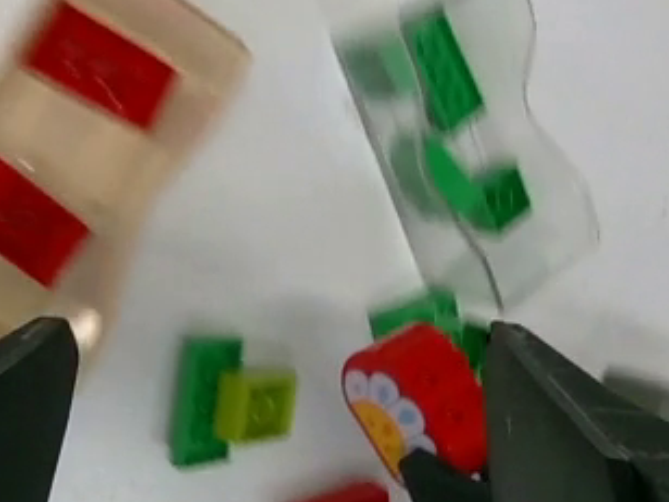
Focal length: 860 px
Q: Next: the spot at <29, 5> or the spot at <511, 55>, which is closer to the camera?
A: The spot at <29, 5>.
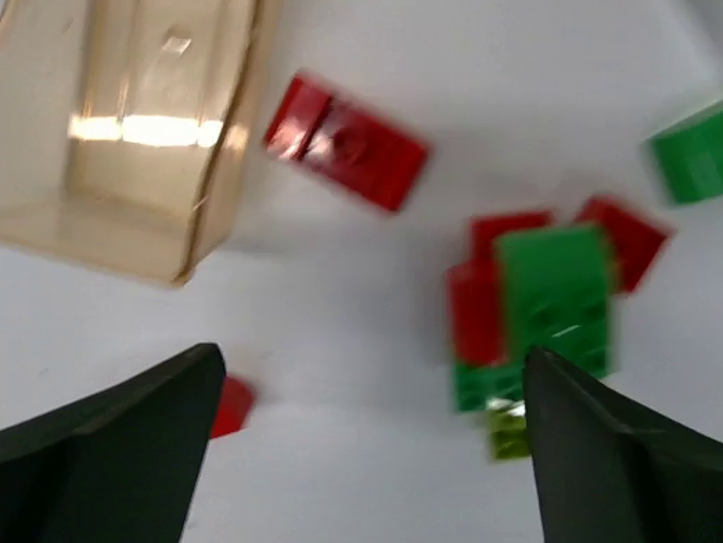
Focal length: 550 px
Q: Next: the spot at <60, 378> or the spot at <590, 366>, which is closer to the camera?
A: The spot at <590, 366>.
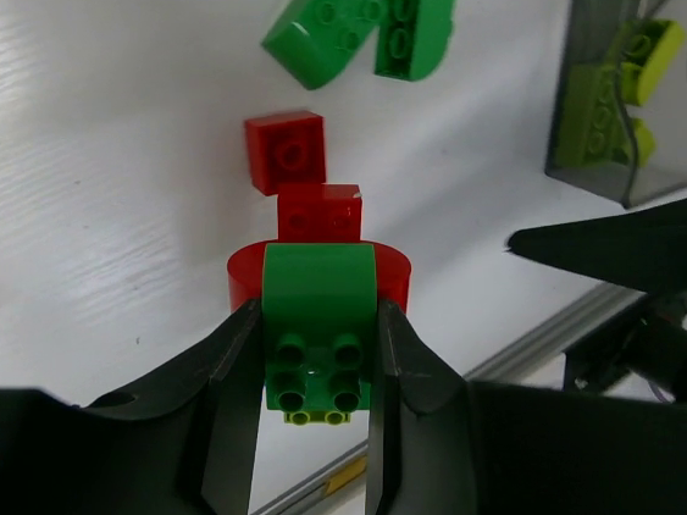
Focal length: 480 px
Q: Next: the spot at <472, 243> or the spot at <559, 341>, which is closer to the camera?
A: The spot at <472, 243>.
